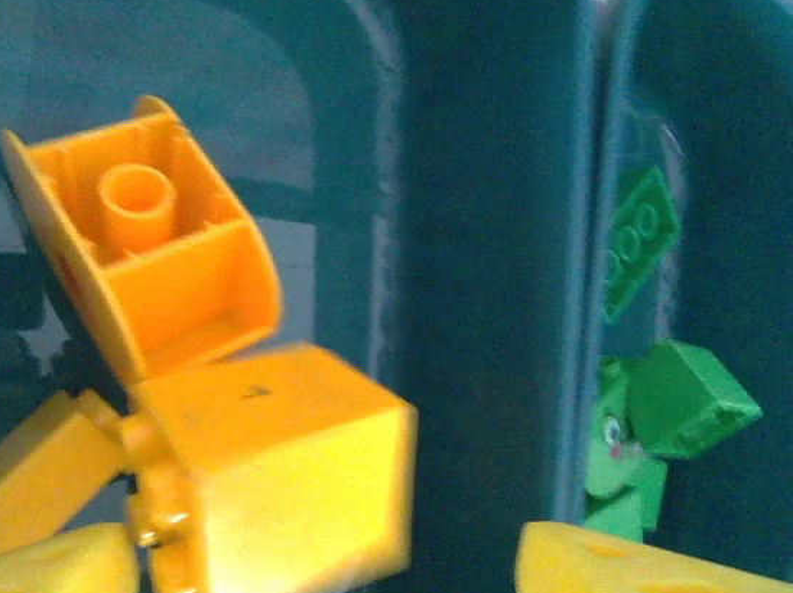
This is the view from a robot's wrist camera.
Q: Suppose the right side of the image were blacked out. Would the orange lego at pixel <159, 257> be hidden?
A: no
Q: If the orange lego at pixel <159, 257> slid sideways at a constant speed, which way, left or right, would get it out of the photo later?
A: right
